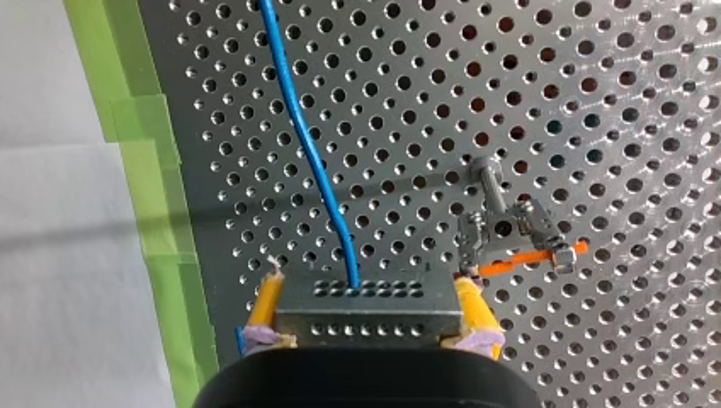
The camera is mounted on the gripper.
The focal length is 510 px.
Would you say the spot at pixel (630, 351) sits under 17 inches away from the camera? Yes.
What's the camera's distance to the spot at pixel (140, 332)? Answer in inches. 15
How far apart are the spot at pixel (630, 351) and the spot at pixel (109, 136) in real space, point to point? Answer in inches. 14
